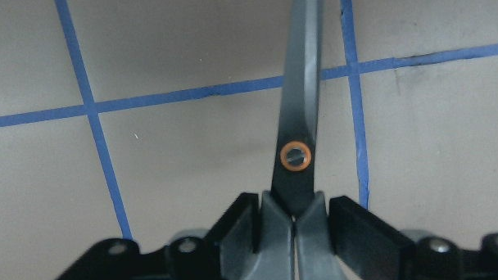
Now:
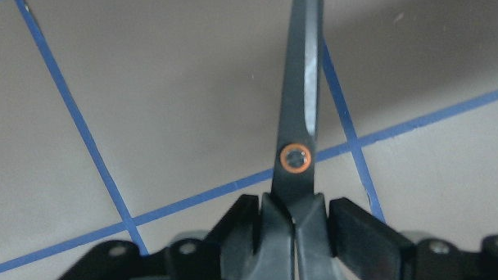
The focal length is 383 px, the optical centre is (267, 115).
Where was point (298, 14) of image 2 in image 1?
moved
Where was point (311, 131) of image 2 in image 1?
moved
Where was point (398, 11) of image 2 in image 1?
out of view
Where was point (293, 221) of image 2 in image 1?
moved
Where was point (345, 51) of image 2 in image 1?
out of view
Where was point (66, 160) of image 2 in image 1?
out of view
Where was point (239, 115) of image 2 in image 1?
out of view
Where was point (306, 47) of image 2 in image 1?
moved
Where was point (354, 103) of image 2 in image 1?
out of view
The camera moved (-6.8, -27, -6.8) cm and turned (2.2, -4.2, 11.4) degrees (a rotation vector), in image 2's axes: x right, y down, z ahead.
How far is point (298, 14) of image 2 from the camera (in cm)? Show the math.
Match in image 1: it moved, so can't triangulate
Depth by eye ≈ 13.4 cm
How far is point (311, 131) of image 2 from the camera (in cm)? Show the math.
Match in image 1: it moved, so can't triangulate
Depth by eye ≈ 13.5 cm
